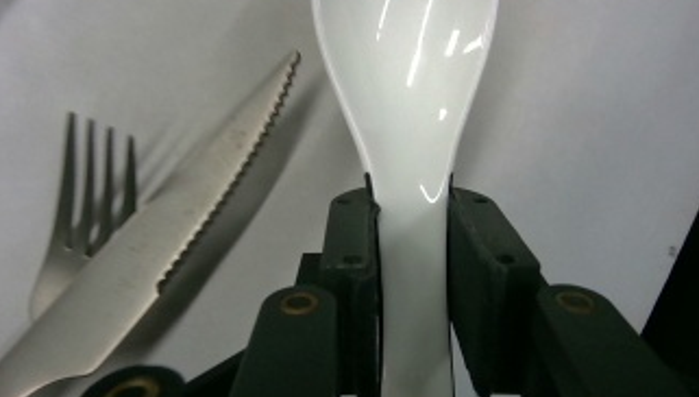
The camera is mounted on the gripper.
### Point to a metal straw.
This image doesn't seem to have a metal straw in it.

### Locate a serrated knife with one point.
<170, 249>

